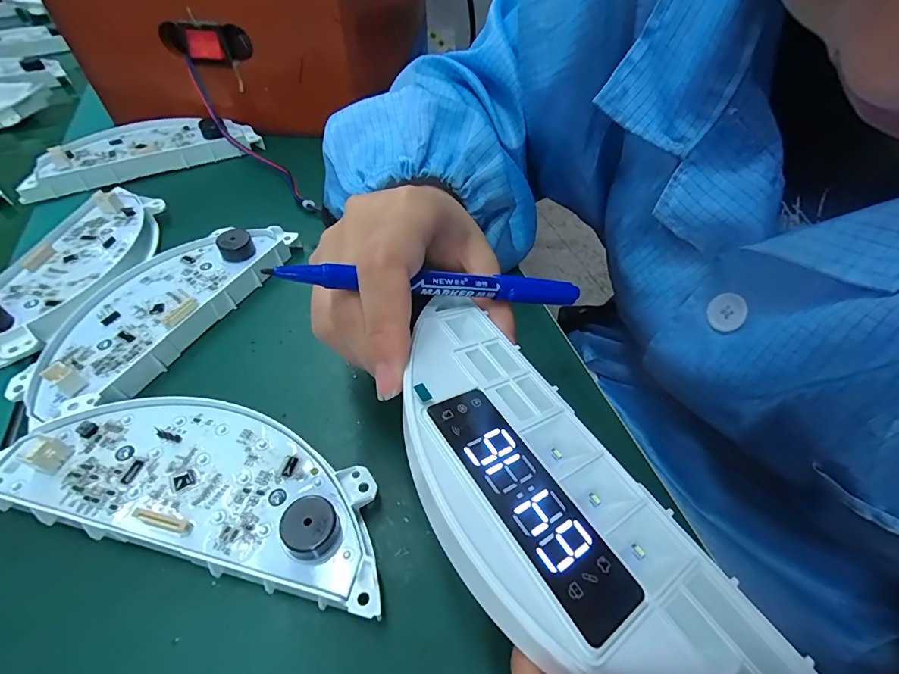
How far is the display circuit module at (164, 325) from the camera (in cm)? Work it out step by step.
Opposite edges: (30, 428), (256, 229)
Real span ~ 18.4 cm
Span in pixels = sqrt((256 - 30)**2 + (428 - 229)**2) = 301 px
Focal length ~ 420 px
Distance = focal length * real span / span in pixels = 420 * 18.4 / 301 = 25.7 cm
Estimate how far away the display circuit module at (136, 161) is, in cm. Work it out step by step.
Opposite edges: (15, 190), (259, 135)
Real span ~ 22.0 cm
Span in pixels = sqrt((259 - 15)**2 + (190 - 135)**2) = 250 px
Distance = focal length * real span / span in pixels = 420 * 22.0 / 250 = 37.0 cm
